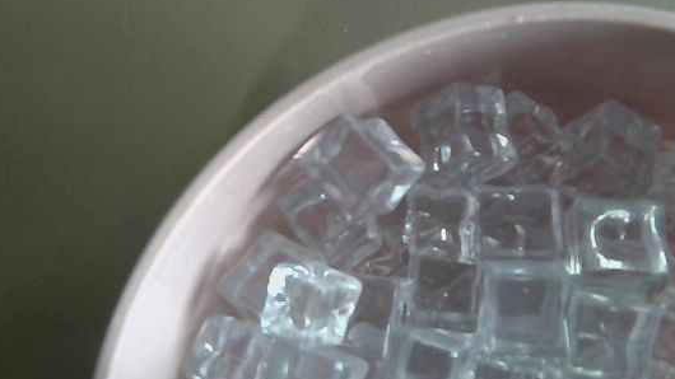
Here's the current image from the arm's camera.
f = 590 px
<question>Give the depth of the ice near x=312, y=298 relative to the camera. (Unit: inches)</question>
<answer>6.2 in.</answer>
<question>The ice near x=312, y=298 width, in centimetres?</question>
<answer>2.3 cm.</answer>
